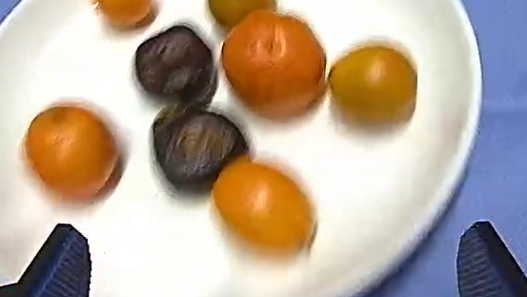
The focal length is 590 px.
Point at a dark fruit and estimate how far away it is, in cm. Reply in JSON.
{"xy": [195, 144], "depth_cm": 24.3}
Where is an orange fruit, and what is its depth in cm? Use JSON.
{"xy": [270, 53], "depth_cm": 24.9}
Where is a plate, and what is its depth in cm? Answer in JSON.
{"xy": [174, 286], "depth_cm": 22.6}
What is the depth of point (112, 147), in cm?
25.4
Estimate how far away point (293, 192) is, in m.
0.22
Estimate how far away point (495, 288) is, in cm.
9.3
